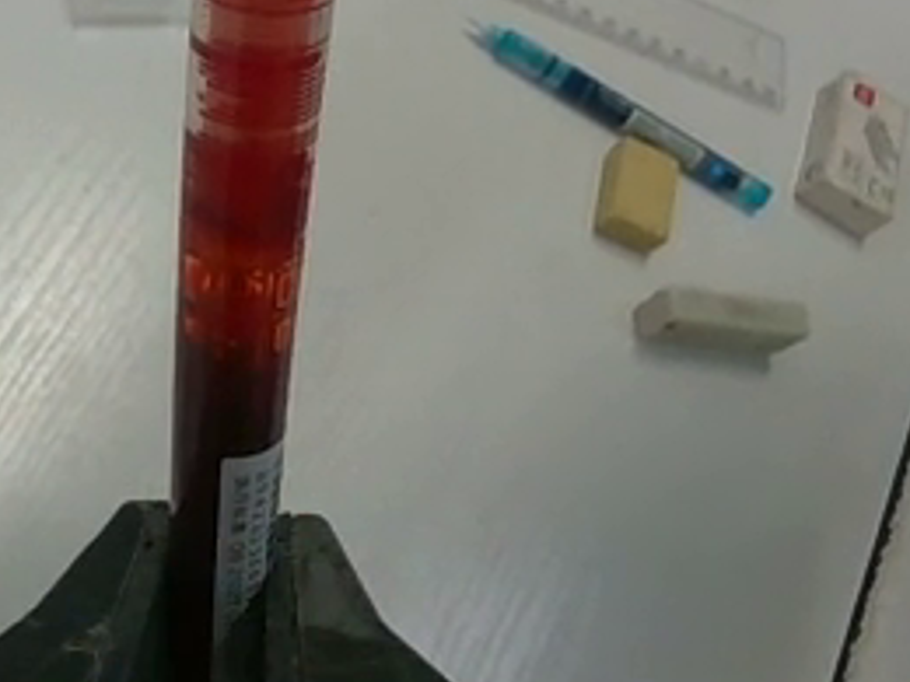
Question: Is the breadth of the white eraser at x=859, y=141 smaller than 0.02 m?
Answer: nope

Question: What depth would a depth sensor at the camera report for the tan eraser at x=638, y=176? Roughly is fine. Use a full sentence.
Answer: The tan eraser at x=638, y=176 appears at a camera distance of 0.44 m.

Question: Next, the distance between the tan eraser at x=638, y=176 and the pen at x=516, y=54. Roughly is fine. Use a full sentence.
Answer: The segment joining the tan eraser at x=638, y=176 and the pen at x=516, y=54 has a length of 0.06 m.

